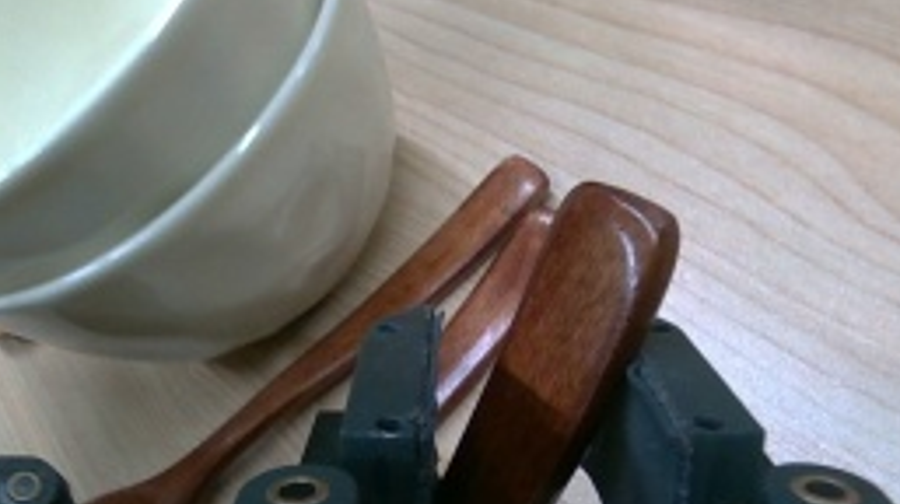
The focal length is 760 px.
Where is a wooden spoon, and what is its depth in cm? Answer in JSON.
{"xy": [600, 278], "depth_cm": 8.3}
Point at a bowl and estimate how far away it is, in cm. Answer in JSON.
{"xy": [61, 61], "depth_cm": 20.0}
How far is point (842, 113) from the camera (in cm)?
16.2
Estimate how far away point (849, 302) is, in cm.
14.2
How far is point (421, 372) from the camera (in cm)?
8.4
